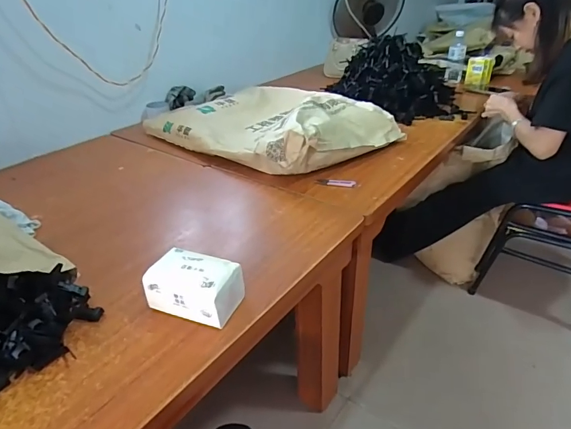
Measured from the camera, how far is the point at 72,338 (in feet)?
1.98

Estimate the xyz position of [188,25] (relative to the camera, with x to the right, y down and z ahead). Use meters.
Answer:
(-0.351, -0.687, 1.455)

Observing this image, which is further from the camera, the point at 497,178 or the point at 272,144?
the point at 497,178

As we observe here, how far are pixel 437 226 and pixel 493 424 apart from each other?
2.269 ft

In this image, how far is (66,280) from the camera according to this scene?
0.66 metres

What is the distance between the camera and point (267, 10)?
5.779 feet

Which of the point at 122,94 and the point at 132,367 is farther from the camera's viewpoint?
the point at 122,94

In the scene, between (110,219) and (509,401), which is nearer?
(110,219)

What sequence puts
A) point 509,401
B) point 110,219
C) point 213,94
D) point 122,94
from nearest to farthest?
point 110,219 → point 509,401 → point 122,94 → point 213,94

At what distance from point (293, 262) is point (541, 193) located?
941 mm

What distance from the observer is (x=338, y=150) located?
1.03 metres

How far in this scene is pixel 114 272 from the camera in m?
0.75

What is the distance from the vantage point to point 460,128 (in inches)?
49.74

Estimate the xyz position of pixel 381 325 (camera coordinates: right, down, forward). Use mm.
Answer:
(386, 446, 1610)

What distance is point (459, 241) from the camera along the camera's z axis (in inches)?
58.30

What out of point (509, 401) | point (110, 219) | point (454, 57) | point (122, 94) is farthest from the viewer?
point (454, 57)

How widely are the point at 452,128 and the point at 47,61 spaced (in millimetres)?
1224

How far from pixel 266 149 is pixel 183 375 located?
577 mm

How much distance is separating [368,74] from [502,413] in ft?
3.67

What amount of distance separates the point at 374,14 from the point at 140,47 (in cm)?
129.5

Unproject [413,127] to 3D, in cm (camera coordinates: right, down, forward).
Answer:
(40.9, -27.9, 128.3)

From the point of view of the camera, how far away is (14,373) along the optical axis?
0.55 metres

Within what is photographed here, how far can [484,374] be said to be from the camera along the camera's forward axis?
1.11 m
